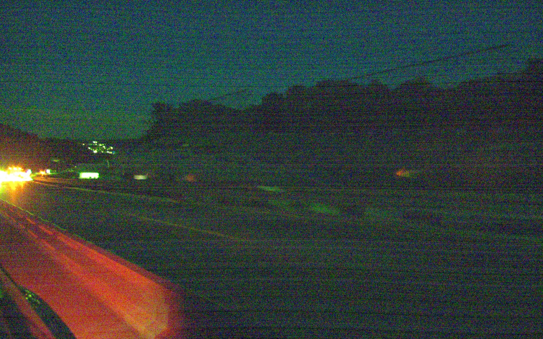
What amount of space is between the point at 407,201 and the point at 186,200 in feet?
37.6

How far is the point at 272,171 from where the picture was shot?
74289 millimetres

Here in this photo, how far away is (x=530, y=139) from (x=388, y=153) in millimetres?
25346

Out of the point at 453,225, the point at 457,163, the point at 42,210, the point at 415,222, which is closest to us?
the point at 453,225

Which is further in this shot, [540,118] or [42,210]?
[540,118]

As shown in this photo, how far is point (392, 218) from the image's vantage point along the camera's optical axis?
7.98 m

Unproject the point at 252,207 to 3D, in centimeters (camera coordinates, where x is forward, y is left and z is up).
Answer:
(1102, 59, -149)

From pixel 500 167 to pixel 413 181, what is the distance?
13.5 m

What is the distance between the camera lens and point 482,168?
49.9m

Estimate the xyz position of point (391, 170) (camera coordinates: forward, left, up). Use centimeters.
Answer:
(5858, -2572, -42)

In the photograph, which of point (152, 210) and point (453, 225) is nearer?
point (453, 225)

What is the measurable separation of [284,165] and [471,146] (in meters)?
42.6

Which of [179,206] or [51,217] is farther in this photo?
[179,206]

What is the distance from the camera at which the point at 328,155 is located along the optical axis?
75751 mm

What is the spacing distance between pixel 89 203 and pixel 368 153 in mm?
65290

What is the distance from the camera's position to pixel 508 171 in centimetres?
4688

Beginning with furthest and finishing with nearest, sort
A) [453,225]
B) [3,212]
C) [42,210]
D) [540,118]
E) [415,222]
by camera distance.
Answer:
1. [540,118]
2. [42,210]
3. [3,212]
4. [415,222]
5. [453,225]

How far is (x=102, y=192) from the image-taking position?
22.5m

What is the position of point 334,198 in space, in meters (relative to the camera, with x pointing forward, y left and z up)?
(8.92, -2.12, -0.92)

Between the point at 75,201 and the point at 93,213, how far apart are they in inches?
243

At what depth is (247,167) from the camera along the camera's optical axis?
7785cm

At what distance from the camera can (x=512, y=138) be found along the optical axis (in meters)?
56.5

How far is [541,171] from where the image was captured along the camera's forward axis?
146 ft
